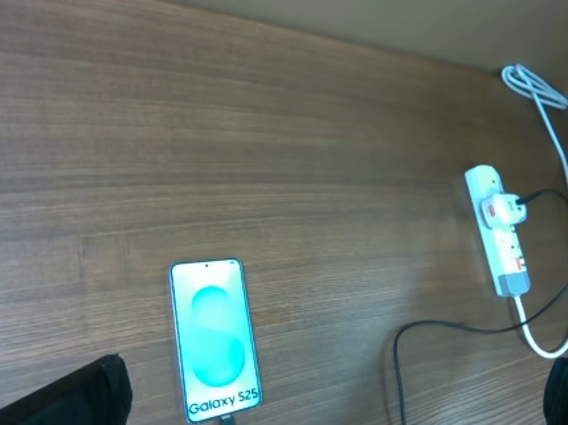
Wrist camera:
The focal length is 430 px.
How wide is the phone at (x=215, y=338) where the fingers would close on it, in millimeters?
71
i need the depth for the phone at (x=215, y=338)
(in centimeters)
40.6
